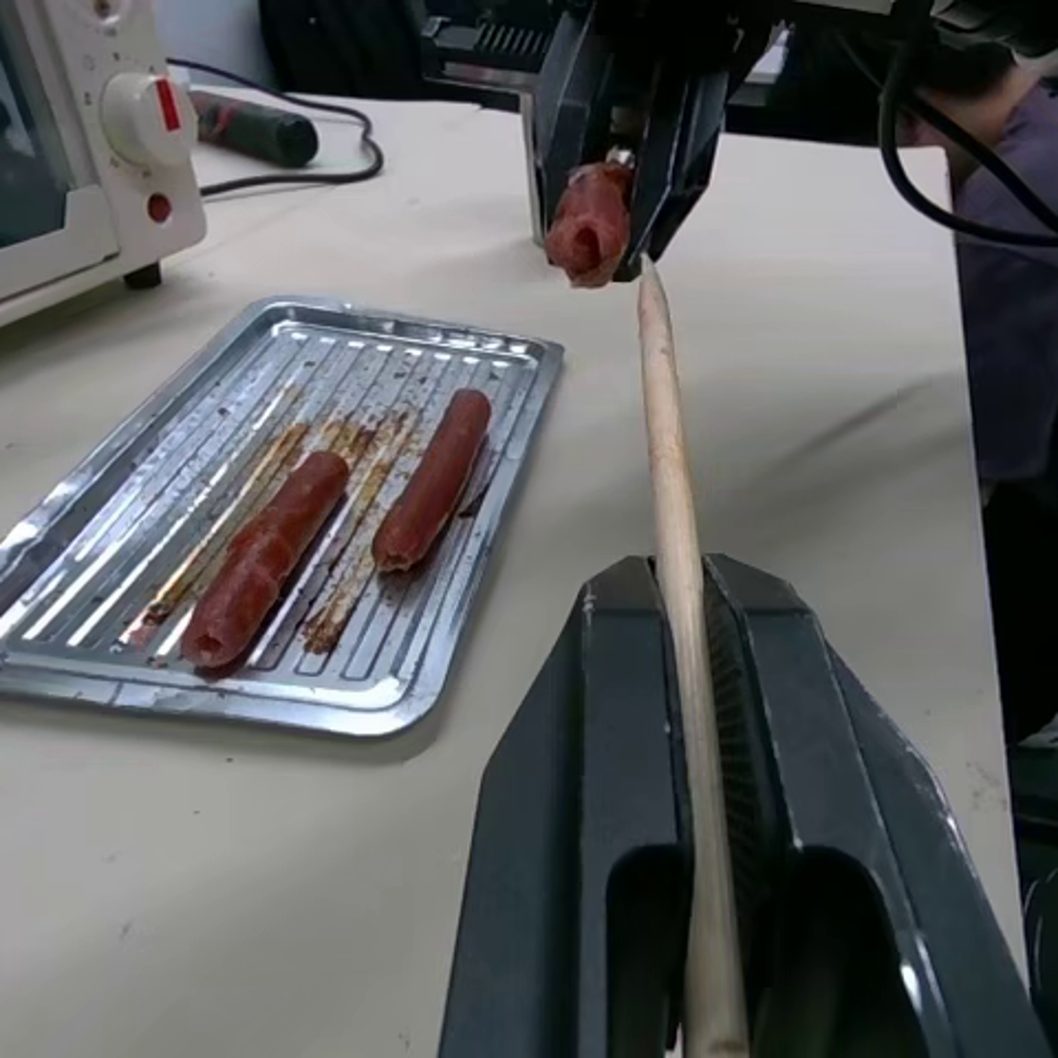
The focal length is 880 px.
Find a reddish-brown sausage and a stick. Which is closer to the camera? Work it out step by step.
Reddish-brown sausage: at (591, 232), depth ≈ 15.8 cm
Stick: at (713, 1023), depth ≈ 6.3 cm
Compare the depths: 6.3 < 15.8
Closer to the camera: stick
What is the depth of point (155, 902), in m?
0.173
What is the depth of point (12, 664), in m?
0.219
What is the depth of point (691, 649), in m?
0.083
